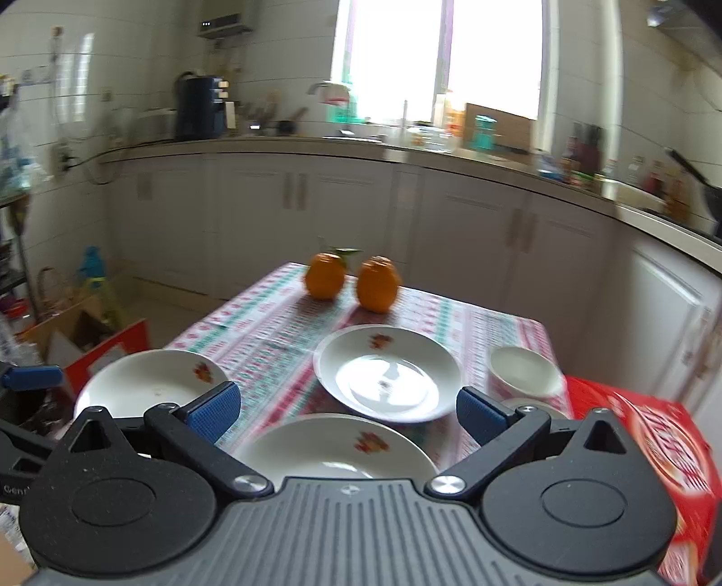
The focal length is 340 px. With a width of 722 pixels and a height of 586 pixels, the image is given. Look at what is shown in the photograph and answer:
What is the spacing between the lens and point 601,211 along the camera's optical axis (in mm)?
890

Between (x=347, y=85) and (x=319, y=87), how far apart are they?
0.418 ft

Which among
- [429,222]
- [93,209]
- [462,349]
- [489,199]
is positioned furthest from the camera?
[93,209]

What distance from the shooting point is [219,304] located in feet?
5.051

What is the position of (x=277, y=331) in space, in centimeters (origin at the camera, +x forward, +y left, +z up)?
(49.9, 11.0, -3.3)

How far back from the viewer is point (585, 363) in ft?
3.420

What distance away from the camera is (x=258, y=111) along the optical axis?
1503 millimetres

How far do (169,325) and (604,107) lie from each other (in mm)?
2366

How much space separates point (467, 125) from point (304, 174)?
0.783 meters

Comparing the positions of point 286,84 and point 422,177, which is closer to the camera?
point 422,177

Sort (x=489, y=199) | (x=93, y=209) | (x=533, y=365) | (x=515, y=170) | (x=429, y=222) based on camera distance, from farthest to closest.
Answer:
(x=93, y=209) → (x=429, y=222) → (x=489, y=199) → (x=515, y=170) → (x=533, y=365)

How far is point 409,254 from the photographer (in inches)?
47.53

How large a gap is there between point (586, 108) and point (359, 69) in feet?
3.873

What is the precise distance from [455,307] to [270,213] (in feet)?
2.981

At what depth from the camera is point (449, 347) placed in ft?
1.687

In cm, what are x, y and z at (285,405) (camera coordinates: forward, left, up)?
(36.5, 7.3, -10.7)

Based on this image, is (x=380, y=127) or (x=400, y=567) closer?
(x=400, y=567)

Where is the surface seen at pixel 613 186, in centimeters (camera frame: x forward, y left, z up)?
(88.4, -95.9, 44.9)

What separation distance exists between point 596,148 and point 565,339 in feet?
2.989

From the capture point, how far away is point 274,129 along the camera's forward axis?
1549 millimetres

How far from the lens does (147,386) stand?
34.2cm

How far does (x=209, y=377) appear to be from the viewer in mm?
358

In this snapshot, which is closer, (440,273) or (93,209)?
(440,273)
